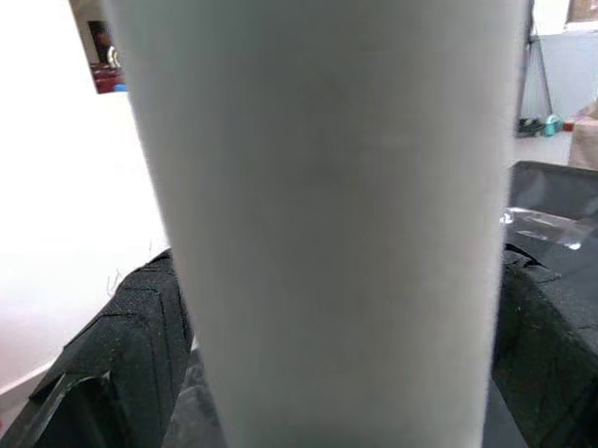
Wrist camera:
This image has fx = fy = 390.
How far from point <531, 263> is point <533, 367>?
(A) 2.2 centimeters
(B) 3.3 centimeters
A

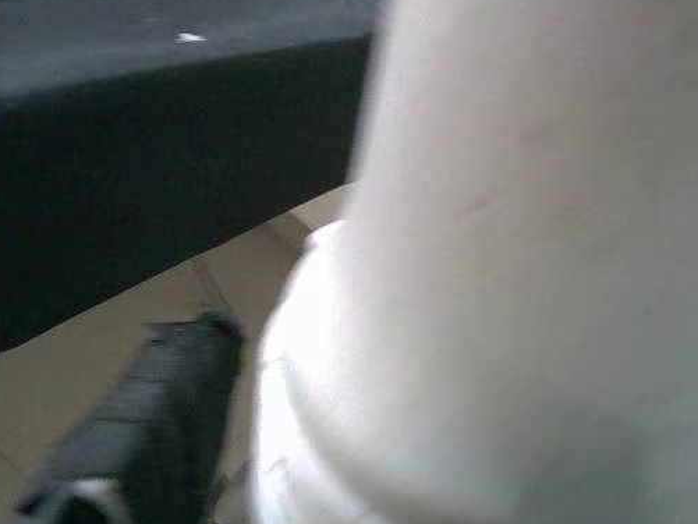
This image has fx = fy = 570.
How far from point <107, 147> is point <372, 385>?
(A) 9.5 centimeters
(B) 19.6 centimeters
B

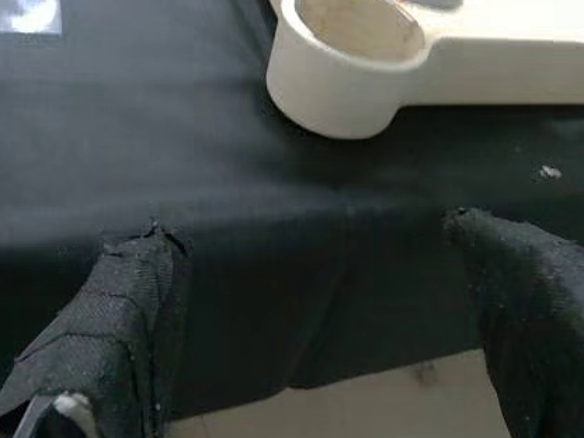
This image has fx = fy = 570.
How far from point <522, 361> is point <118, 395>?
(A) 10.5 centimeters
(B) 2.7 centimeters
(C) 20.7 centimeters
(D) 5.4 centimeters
D

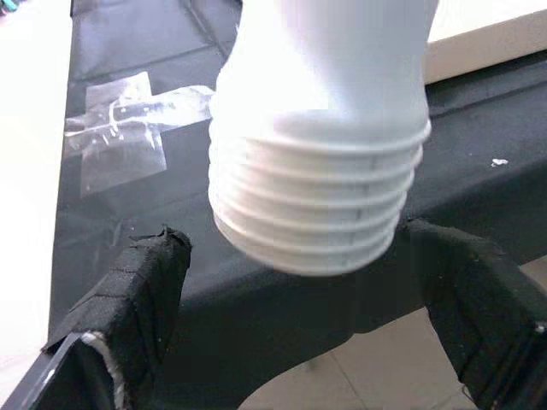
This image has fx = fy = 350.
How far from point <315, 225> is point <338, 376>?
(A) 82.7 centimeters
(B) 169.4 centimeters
A

